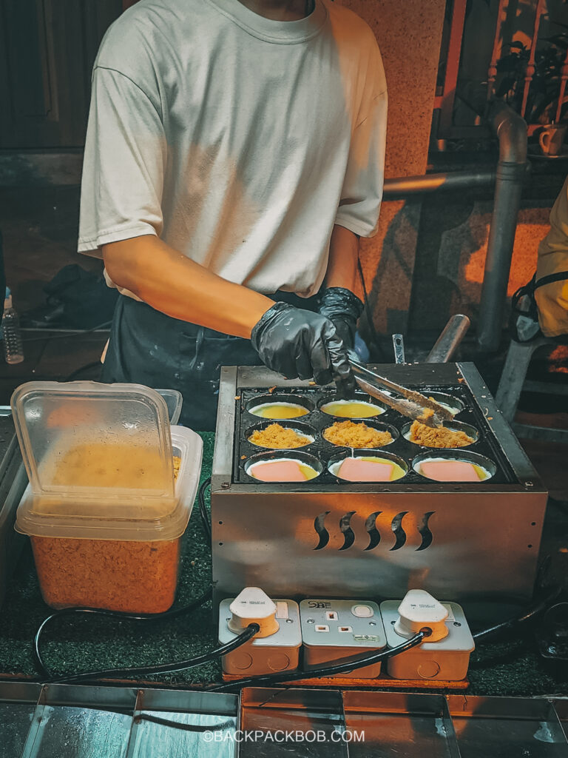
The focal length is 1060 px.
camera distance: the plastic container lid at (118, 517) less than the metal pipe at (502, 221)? yes
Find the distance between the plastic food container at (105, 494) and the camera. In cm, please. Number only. 116.7
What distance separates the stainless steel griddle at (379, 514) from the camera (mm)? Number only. 1141
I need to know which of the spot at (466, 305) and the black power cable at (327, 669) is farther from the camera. spot at (466, 305)
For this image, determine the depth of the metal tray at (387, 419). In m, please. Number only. 1.345
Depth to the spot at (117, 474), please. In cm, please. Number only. 117.1
